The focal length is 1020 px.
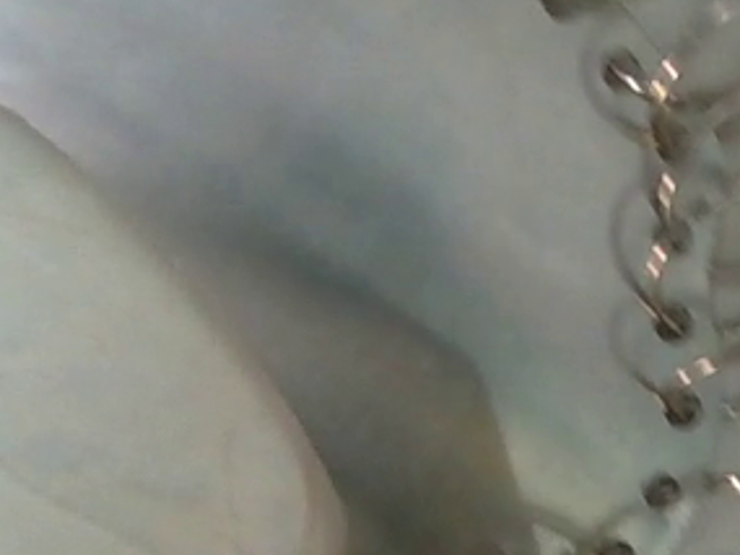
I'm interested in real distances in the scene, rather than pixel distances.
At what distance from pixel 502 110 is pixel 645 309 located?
0.027 m

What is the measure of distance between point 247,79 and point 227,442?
0.038 metres

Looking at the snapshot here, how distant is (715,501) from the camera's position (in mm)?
114

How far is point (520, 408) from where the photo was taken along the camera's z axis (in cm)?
11.3

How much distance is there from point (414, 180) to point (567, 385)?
0.028m

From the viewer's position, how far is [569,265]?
0.369ft

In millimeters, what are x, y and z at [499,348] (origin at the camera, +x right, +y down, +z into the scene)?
(14, 8, 112)

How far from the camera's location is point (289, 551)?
0.365 ft

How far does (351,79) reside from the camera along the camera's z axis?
4.36 inches

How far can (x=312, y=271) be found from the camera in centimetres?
11.1

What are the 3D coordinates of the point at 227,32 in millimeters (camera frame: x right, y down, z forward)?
(-14, -25, 110)

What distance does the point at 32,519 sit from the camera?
11.0 centimetres

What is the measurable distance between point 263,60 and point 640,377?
0.175ft

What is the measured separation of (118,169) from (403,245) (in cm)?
3.0

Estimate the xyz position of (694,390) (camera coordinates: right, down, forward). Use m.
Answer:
(0.037, 0.013, 0.114)

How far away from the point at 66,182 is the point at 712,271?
7.0cm

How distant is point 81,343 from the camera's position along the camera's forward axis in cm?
11.0

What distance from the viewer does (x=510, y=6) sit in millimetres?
111
